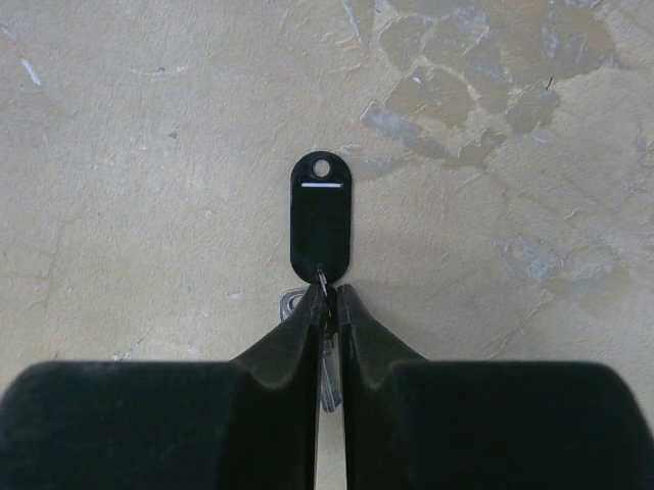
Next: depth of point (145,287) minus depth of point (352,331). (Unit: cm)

5.5 cm.

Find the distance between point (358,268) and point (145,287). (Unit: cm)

8.2 cm.

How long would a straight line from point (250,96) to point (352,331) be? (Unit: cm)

9.3 cm.

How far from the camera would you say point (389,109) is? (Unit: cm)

14.3 cm.

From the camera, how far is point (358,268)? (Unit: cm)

15.3 cm.

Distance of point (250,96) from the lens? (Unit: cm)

14.2 cm.

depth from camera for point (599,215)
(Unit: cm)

15.0 cm.

